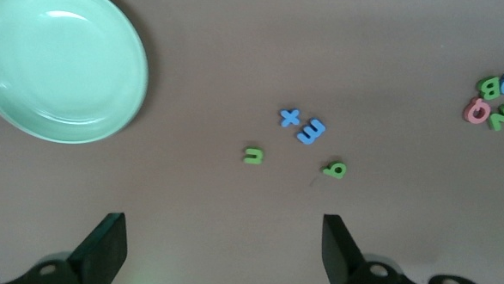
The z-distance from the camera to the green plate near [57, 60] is 40.7 cm.
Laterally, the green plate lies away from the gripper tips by 22.0 cm to the left.
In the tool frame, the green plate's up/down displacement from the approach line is 9.7 cm up.
